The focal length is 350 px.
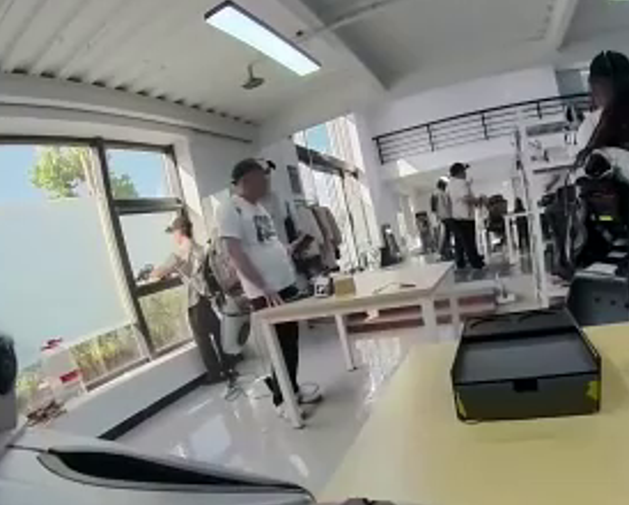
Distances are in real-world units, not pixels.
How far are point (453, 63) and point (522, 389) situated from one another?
1796.9 cm

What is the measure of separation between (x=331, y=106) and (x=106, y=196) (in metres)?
11.482

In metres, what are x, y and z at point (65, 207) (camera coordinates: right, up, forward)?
(-9.819, 2.108, 12.875)

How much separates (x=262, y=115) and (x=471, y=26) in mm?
11609

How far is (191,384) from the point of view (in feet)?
48.115

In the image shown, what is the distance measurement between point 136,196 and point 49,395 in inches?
362.51

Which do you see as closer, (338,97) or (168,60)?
(168,60)

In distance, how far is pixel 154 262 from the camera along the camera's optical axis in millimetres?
15855

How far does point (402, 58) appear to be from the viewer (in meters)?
15.455

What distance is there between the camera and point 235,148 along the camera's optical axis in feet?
64.606

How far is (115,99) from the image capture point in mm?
13452

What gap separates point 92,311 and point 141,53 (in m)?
9.716

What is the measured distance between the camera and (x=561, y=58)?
1384.8 cm

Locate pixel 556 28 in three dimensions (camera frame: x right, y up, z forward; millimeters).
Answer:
(9771, 10254, 12140)

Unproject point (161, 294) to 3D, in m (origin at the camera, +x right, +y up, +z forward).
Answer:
(-7.063, -1.758, 15.732)

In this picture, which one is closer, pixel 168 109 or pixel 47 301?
pixel 47 301

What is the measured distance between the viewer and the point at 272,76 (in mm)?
16057

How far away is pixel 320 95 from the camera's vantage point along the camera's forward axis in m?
18.378

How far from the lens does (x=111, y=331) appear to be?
1332.7cm

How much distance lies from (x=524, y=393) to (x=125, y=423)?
1410.4 cm

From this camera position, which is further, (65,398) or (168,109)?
(168,109)
